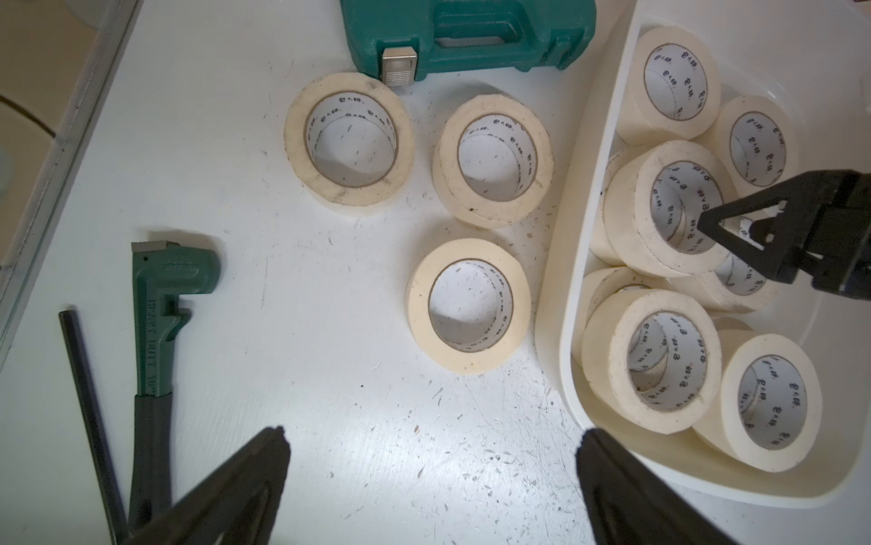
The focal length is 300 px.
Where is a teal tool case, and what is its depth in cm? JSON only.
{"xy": [464, 35], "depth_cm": 31.4}
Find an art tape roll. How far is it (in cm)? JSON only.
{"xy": [470, 277], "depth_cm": 31.4}
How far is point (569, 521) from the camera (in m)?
0.315
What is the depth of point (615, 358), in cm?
25.2
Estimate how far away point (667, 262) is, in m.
0.266
